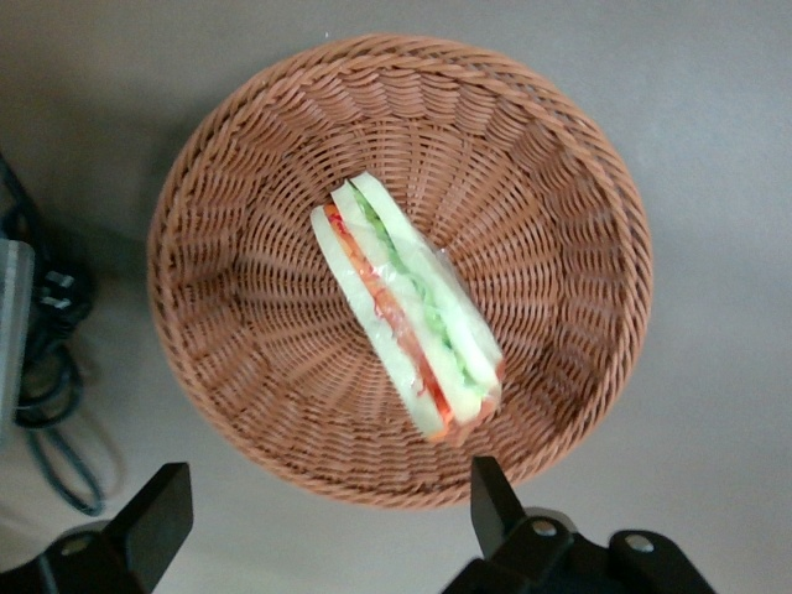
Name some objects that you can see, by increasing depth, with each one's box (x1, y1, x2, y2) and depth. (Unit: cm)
1. wrapped sandwich: [311, 173, 502, 444]; 22.4 cm
2. brown wicker basket: [148, 35, 651, 507]; 30.2 cm

